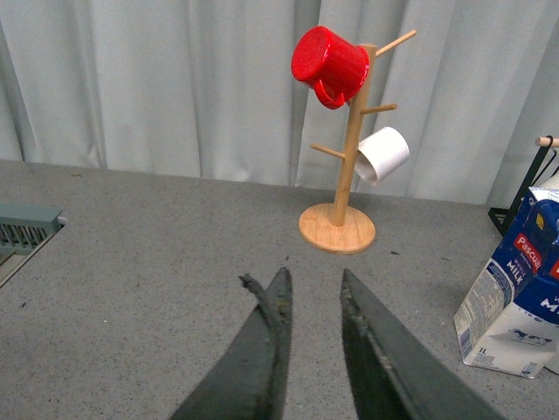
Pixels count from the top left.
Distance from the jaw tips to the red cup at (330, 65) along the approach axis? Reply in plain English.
Along the tool axis, the red cup at (330, 65) sits beyond the tool tip by 35.4 cm.
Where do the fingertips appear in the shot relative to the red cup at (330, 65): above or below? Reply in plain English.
The fingertips appear below the red cup at (330, 65) in the shot.
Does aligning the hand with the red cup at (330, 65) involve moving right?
Yep.
